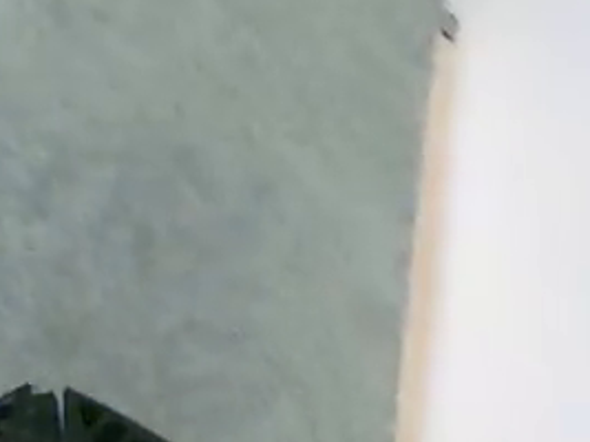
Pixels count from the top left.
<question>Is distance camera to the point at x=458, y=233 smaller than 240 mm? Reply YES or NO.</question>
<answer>NO</answer>
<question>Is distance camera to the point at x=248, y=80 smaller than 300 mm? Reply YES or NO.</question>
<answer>NO</answer>
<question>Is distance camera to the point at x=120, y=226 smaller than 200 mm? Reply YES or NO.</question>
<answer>NO</answer>
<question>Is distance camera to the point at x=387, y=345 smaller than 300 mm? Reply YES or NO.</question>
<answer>NO</answer>
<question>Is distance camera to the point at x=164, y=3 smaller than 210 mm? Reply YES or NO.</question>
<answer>NO</answer>
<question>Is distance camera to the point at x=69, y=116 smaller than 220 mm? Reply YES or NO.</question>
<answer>NO</answer>
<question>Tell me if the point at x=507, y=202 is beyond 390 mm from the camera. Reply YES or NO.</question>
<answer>YES</answer>
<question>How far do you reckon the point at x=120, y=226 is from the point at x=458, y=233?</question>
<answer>Roughly 201 mm.</answer>
